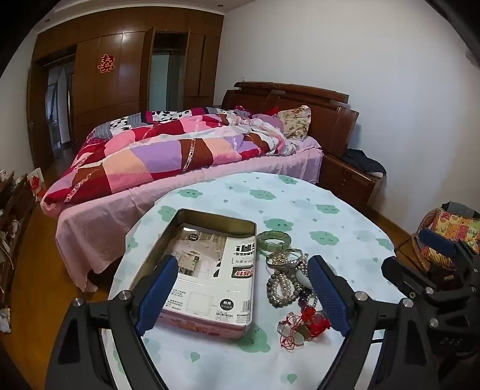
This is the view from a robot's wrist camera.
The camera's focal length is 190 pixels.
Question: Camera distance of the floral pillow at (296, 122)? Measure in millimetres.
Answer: Approximately 1547 mm.

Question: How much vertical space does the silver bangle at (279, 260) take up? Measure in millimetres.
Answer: Approximately 18 mm.

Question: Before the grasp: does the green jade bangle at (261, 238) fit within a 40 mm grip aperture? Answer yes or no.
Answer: No.

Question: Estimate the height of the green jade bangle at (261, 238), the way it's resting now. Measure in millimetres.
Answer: Approximately 19 mm.

